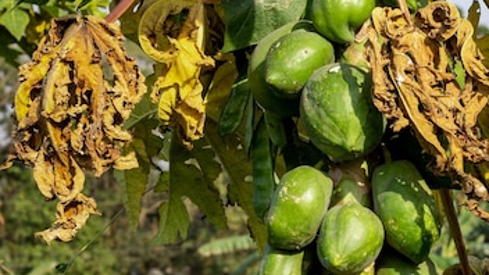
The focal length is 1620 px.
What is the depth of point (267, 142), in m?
2.69
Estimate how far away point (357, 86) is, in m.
2.41
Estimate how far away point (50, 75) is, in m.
2.45
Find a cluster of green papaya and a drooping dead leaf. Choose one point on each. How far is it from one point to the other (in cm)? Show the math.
Cluster of green papaya: at (313, 196), depth ≈ 242.9 cm
Drooping dead leaf: at (74, 113), depth ≈ 243.8 cm
Offset in the image plane ≈ 38.0 cm
Depth offset = 243.8 - 242.9 = 0.9 cm
Total distance = √(offset in the image plane² + depth offset²) = √(38.0² + 0.9²) = 38.0 cm
